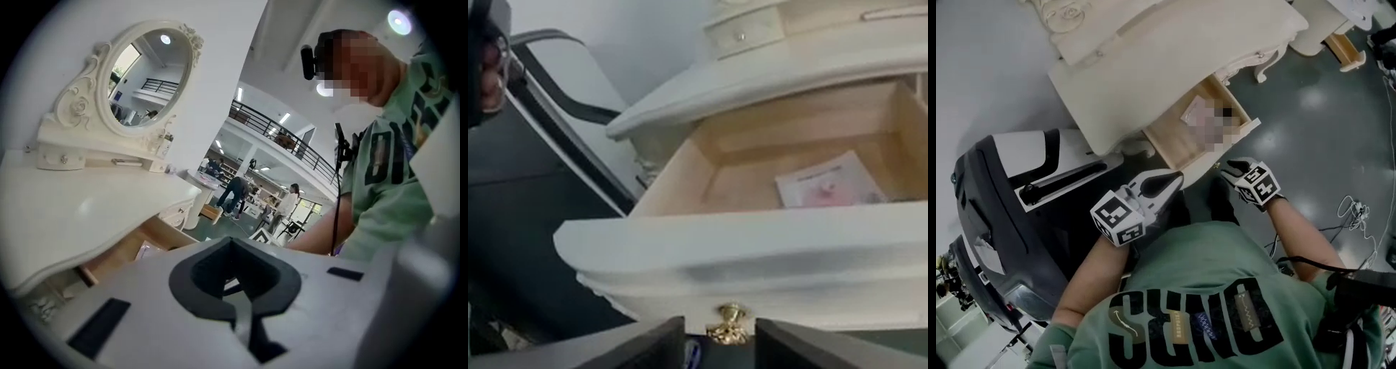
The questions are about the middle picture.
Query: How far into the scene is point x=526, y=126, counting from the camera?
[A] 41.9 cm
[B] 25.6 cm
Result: A
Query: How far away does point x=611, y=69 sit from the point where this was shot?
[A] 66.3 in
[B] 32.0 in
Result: B
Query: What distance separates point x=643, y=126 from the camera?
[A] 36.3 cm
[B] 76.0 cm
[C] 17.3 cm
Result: A
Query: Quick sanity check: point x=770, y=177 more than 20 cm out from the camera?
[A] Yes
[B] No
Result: A
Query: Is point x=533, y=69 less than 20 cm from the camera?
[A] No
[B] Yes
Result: A
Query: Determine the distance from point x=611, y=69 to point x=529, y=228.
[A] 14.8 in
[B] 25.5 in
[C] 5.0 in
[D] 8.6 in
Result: B
